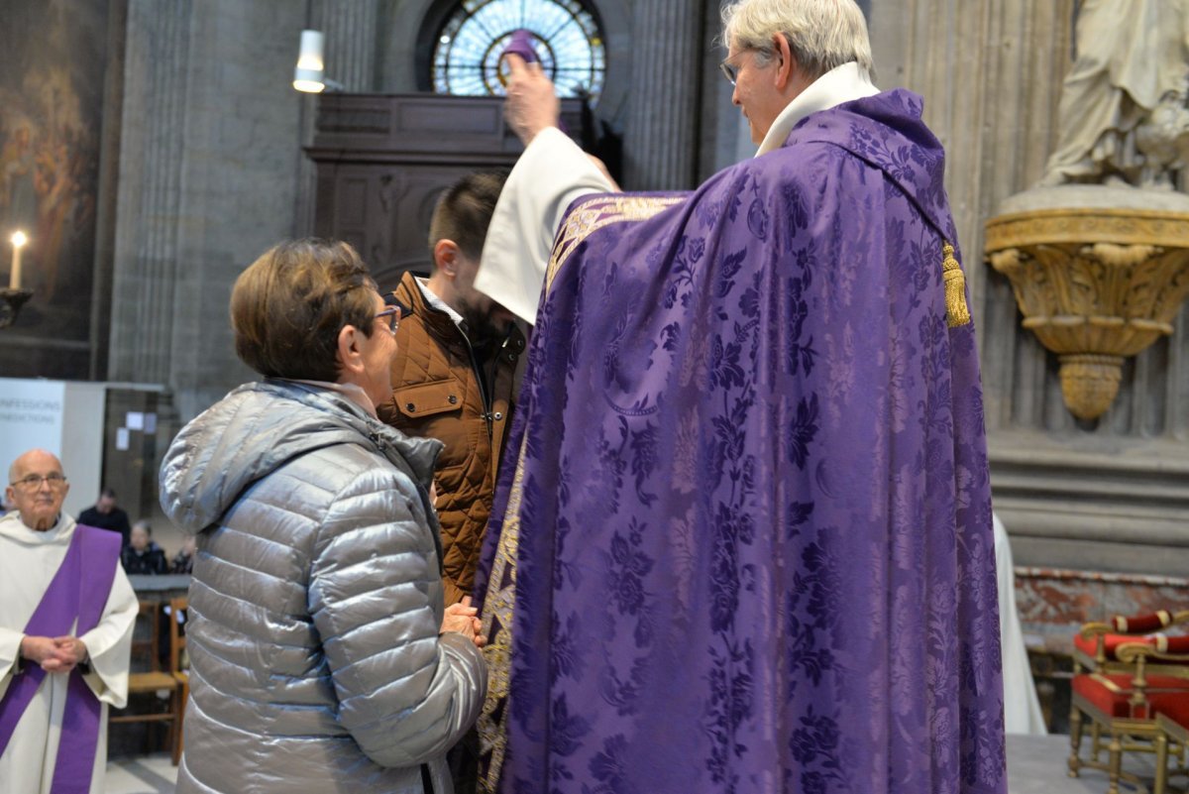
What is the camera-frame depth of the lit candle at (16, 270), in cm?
733.6
